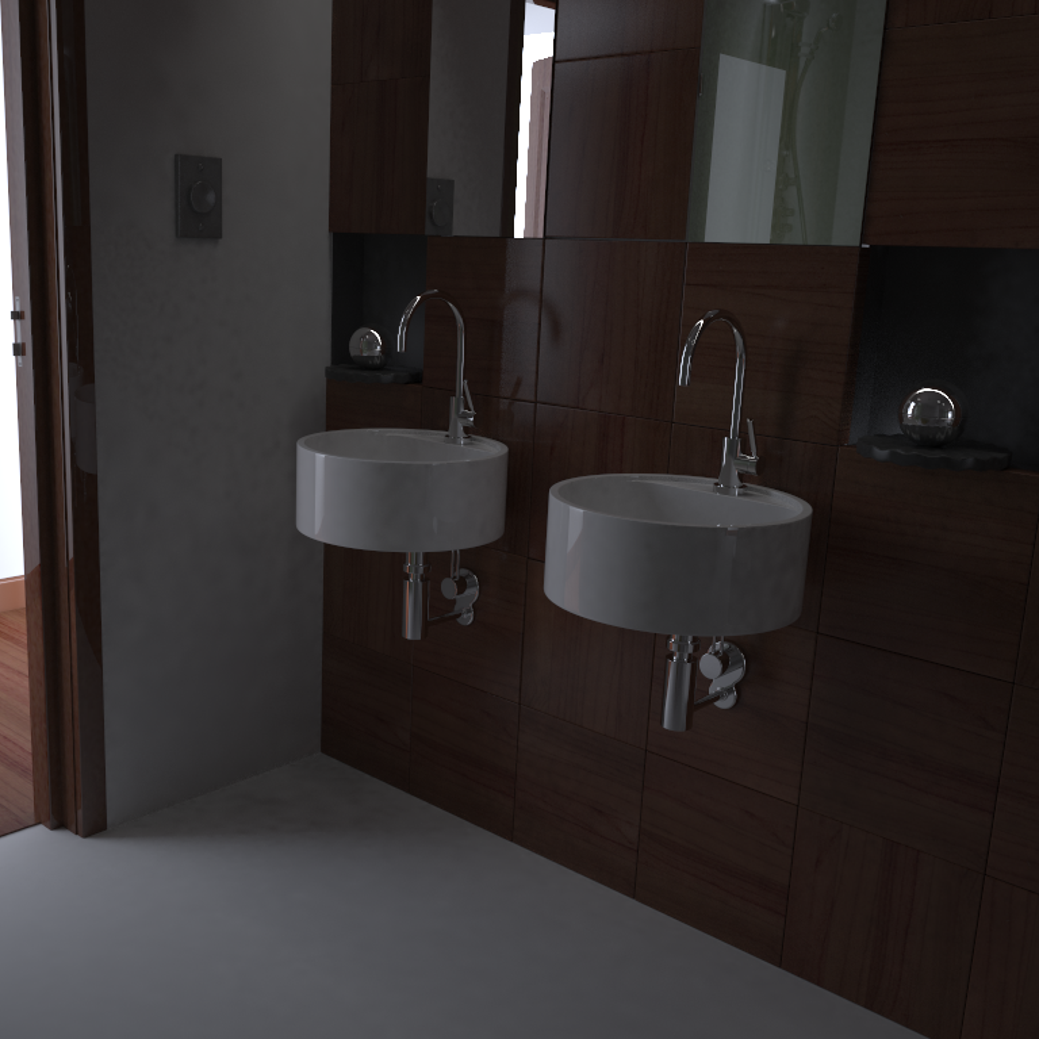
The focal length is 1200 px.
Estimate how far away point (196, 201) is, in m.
2.445
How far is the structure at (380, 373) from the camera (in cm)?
269.3
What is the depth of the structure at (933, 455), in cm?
184.9
